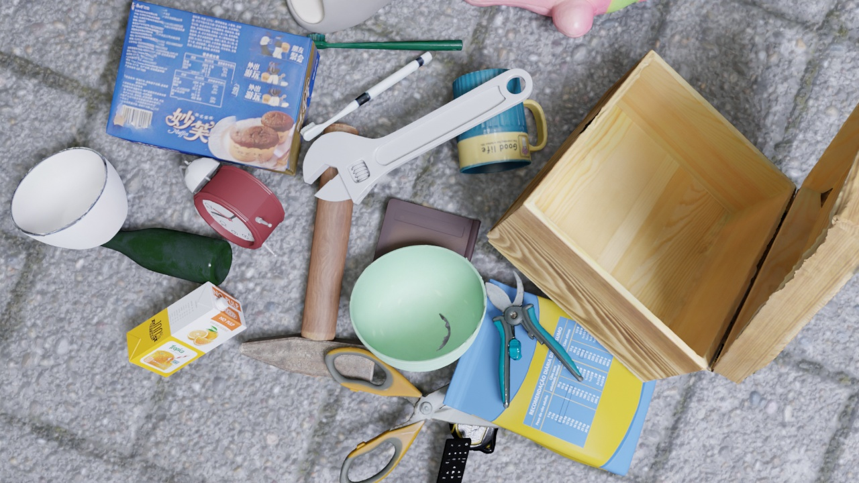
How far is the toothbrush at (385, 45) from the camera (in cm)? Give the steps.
Opposite edges: (312, 40), (463, 43)
True size parallel to the image plane ~ 18.2 cm
Apparent size = sqrt((463 - 312)**2 + (43 - 40)**2) = 151 px
Focal length ~ 620 px
Distance from the camera = focal length * true size / apparent size = 620 * 18.2 / 151 = 74.7 cm
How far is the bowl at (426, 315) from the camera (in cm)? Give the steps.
Opposite edges: (349, 307), (486, 307)
True size parallel to the image plane ~ 15.3 cm
Apparent size = 486 - 349 = 137 px
Distance from the camera = focal length * true size / apparent size = 620 * 15.3 / 137 = 69.2 cm
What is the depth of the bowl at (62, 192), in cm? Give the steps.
Opposite edges: (11, 200), (127, 199)
True size parallel to the image plane ~ 13.1 cm
Apparent size = sqrt((127 - 11)**2 + (200 - 199)**2) = 116 px
Distance from the camera = focal length * true size / apparent size = 620 * 13.1 / 116 = 70.0 cm
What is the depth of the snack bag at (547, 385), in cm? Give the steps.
Opposite edges: (459, 358), (639, 435)
True size parallel to the image plane ~ 22.2 cm
Apparent size = sqrt((639 - 459)**2 + (435 - 358)**2) = 196 px
Distance from the camera = focal length * true size / apparent size = 620 * 22.2 / 196 = 70.2 cm
